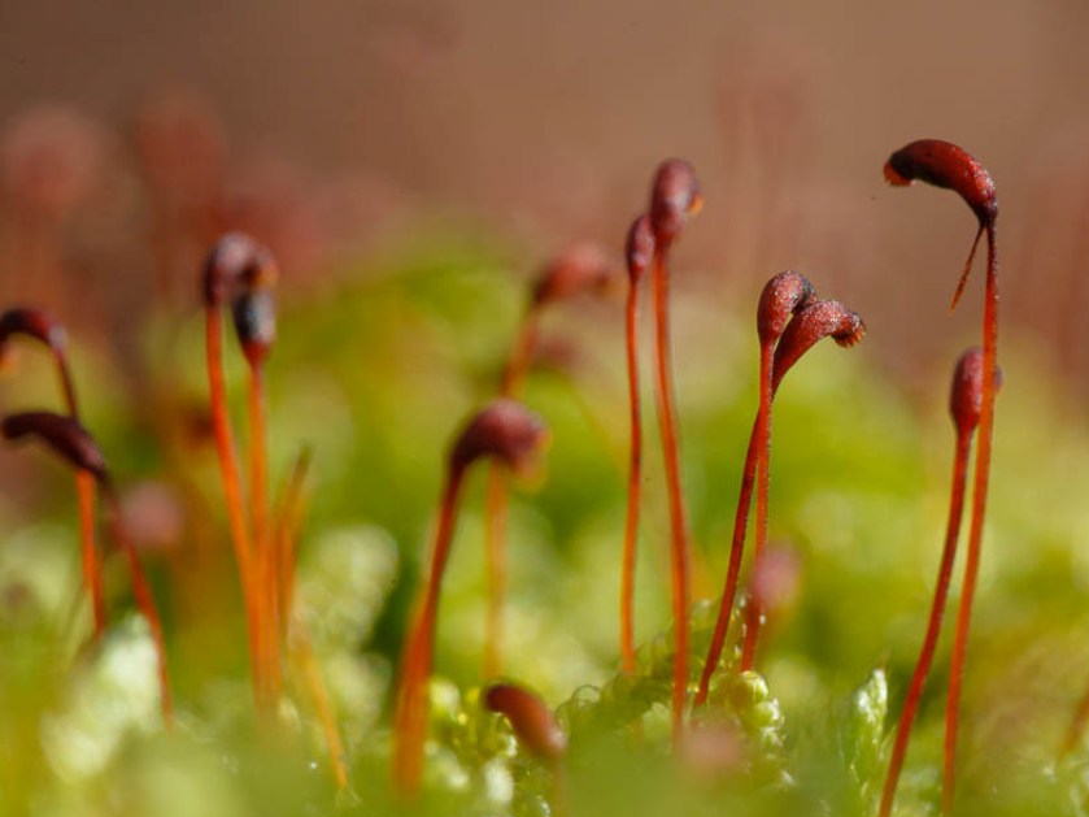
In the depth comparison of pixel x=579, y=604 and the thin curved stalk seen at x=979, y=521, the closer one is the thin curved stalk seen at x=979, y=521.
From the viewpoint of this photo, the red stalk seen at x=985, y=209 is 5 cm away.
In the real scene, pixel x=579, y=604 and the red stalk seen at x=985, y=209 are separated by 3 cm, point to point.
